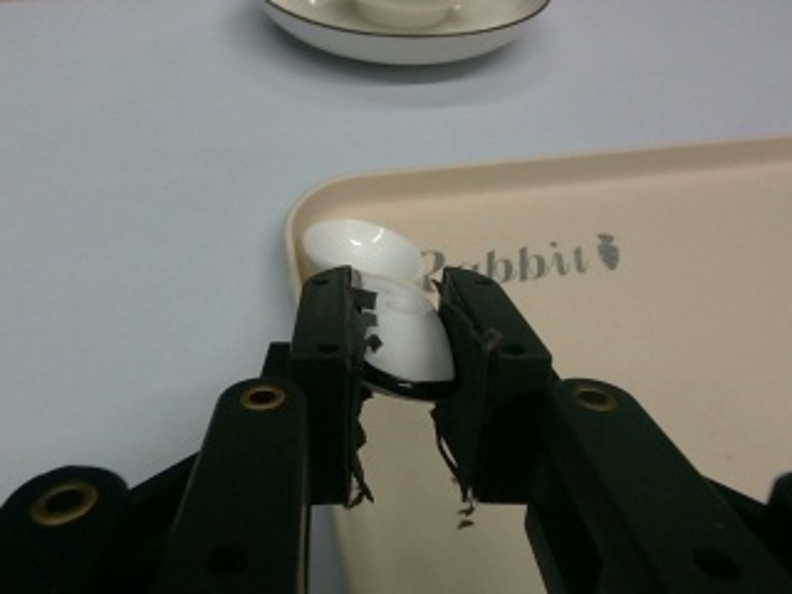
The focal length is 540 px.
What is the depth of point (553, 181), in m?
0.234
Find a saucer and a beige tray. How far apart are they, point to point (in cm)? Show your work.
Saucer: pixel (409, 50), depth ≈ 27.3 cm
Beige tray: pixel (676, 258), depth ≈ 21.1 cm
Gap across the image ≈ 14.8 cm
Depth gap = 27.3 - 21.1 = 6.2 cm
Total distance = √(gap across the image² + depth gap²) = √(14.8² + 6.2²) = 16.0 cm
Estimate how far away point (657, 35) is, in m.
0.348
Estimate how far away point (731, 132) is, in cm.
27.7
